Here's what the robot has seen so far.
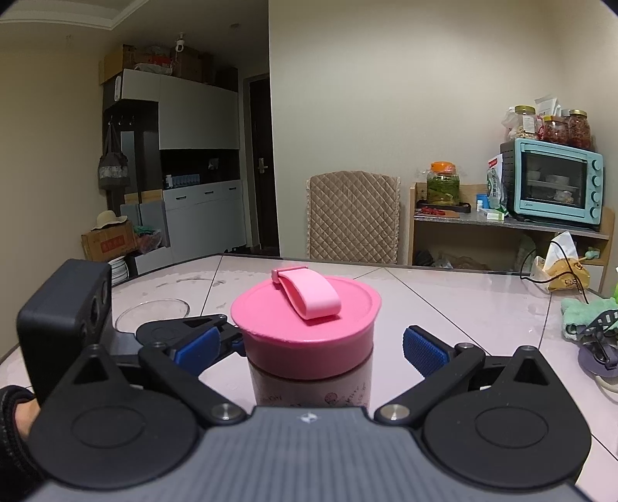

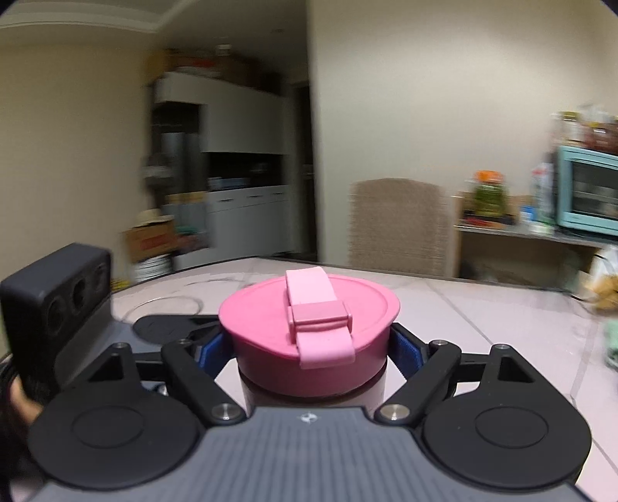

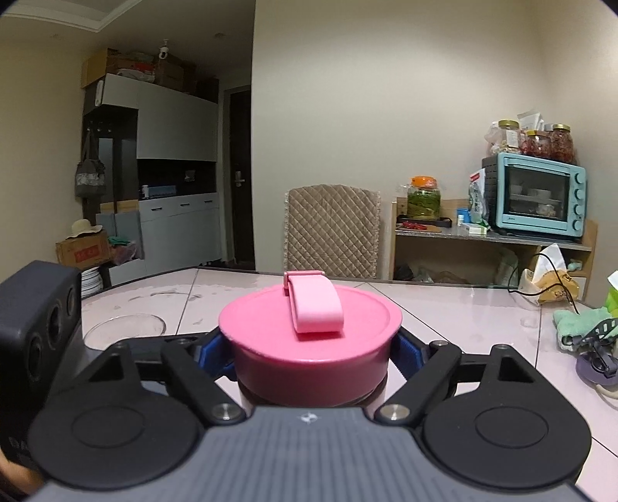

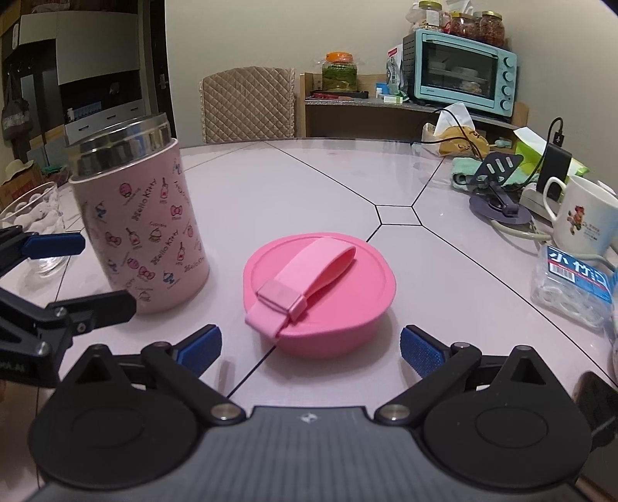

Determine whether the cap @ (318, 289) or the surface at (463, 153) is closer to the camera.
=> The cap @ (318, 289), by the look of it.
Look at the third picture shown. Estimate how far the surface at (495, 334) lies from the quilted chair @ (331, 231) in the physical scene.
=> Estimated: 92.1cm.
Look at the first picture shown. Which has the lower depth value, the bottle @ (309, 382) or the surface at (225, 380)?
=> Closer: the bottle @ (309, 382)
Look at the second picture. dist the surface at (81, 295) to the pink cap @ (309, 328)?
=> Estimated: 12.3cm.
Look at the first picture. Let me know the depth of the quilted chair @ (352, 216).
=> Depth: 123.4cm.
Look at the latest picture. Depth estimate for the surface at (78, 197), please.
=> The depth is 13.1cm.
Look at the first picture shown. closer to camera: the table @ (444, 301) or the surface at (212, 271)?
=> The table @ (444, 301), I think.
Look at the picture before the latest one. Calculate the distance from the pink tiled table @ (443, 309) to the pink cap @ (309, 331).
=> ~41.3cm
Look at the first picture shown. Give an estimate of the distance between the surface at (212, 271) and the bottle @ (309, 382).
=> Looks like 55.4cm.
